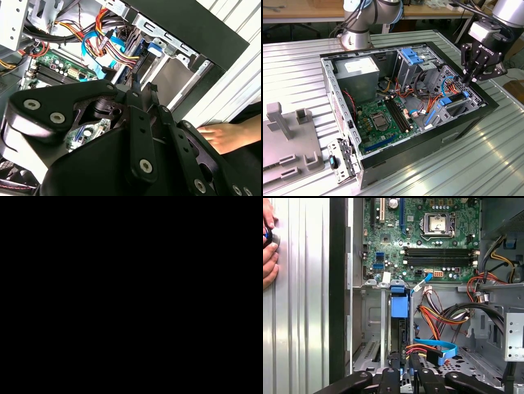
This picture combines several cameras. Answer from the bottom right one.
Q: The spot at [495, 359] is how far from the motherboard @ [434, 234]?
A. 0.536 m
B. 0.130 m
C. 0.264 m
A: C
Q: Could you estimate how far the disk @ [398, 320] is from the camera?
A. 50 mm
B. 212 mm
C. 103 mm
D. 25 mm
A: B
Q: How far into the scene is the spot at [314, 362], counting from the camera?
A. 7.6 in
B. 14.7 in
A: B
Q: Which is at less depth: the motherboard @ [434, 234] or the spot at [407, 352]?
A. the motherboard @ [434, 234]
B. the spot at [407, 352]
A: B
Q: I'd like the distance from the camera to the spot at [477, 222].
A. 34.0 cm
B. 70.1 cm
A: A
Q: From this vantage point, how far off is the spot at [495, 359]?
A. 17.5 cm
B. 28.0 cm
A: B
